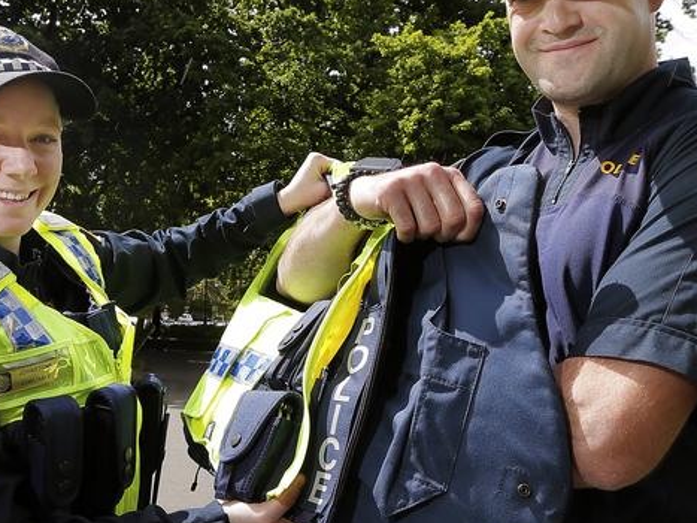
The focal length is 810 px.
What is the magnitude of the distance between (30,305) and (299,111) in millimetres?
17781

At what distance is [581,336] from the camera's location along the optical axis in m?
1.49

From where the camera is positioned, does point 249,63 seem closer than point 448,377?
No

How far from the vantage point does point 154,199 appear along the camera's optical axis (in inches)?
780

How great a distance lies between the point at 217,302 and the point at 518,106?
104ft

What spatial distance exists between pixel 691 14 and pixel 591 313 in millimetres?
20461

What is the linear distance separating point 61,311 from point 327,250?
918 mm

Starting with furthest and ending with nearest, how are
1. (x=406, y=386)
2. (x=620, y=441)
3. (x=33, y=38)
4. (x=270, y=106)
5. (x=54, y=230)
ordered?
1. (x=270, y=106)
2. (x=33, y=38)
3. (x=54, y=230)
4. (x=406, y=386)
5. (x=620, y=441)

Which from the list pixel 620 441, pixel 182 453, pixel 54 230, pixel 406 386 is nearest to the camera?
pixel 620 441

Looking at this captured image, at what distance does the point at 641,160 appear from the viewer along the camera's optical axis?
63.0 inches

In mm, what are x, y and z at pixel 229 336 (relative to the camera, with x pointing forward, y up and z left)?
(2237, -208, 329)

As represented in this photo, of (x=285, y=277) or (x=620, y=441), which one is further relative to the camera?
(x=285, y=277)

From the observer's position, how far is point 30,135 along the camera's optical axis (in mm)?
2253

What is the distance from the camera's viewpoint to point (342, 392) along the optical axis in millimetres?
1750

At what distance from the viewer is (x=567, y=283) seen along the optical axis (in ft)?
5.26

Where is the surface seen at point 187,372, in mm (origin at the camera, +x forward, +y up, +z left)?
(18293, -2509, 3636)

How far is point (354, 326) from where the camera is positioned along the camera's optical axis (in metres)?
1.84

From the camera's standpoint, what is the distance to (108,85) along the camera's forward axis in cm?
1894

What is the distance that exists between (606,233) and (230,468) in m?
0.97

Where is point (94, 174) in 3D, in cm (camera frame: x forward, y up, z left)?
(1960, 211, 613)

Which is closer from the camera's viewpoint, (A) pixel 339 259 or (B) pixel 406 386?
(B) pixel 406 386

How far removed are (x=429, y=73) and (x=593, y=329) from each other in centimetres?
1694

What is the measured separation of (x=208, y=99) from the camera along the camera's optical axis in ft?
62.6
